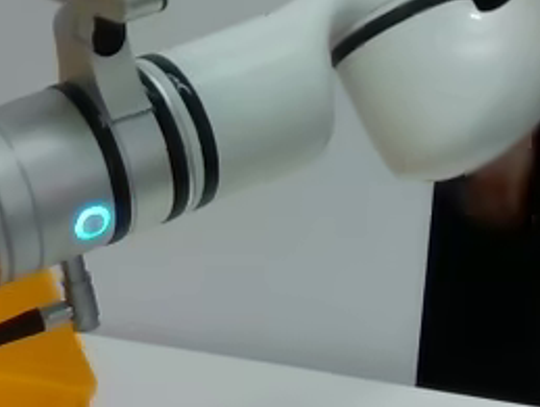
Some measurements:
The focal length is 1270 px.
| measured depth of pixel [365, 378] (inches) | 33.8 |
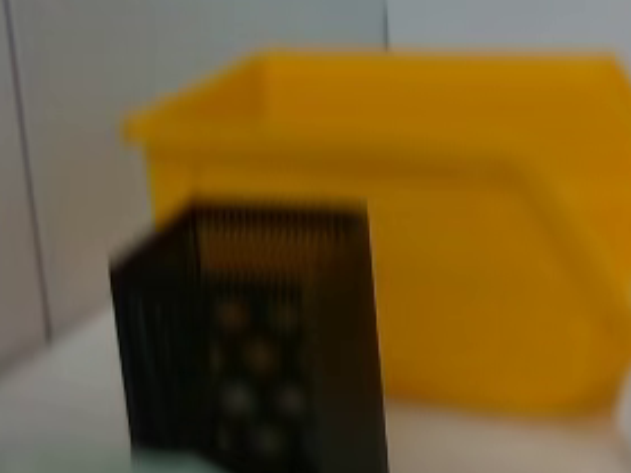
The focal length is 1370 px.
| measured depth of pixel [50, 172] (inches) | 26.3 |
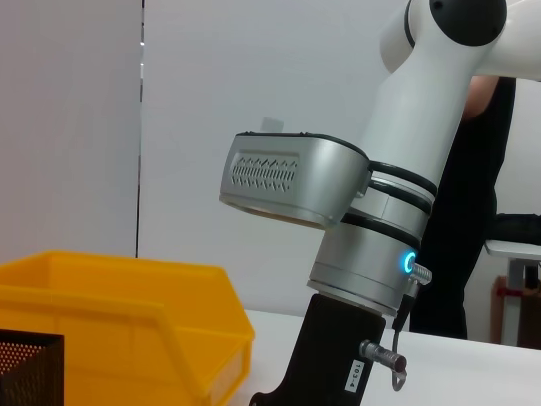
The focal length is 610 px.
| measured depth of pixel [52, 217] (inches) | 28.0 |
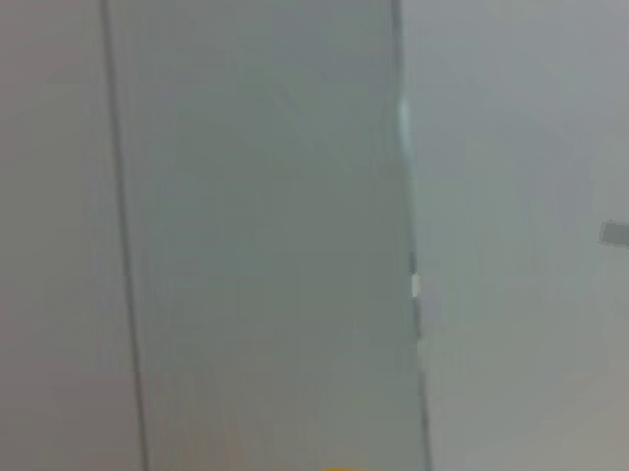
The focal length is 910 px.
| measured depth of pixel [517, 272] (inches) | 34.9 |
